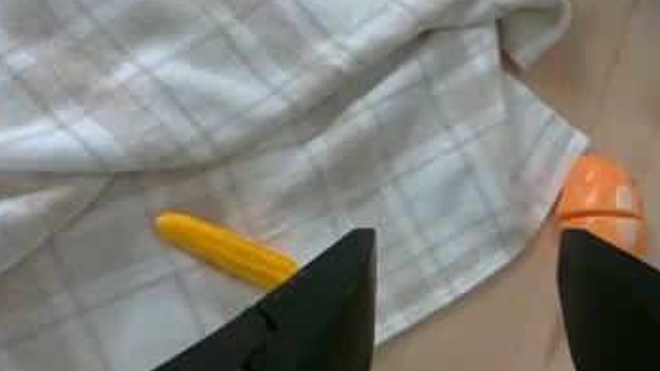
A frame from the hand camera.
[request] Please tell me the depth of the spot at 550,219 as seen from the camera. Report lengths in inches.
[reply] 12.4
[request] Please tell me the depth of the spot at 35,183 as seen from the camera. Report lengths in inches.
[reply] 9.6
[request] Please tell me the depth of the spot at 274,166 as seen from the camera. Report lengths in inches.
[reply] 11.1
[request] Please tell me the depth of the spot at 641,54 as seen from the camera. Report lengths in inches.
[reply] 14.0
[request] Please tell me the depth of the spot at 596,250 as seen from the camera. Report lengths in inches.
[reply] 3.6
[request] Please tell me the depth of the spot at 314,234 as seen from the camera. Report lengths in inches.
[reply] 11.2
